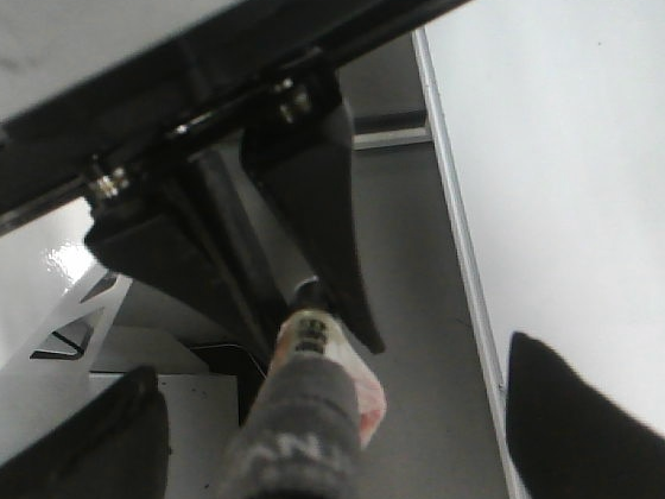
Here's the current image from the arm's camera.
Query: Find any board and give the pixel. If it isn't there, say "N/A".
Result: (594, 151)
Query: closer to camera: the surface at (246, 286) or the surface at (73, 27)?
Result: the surface at (73, 27)
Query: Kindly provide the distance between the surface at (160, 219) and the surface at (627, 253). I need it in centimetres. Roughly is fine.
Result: 33 centimeters
